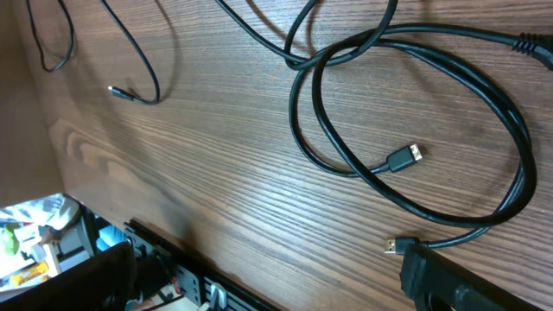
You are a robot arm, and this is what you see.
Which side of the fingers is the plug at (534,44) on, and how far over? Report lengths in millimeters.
147 mm right.

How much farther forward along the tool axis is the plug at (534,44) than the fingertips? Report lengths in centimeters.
9.9 cm.

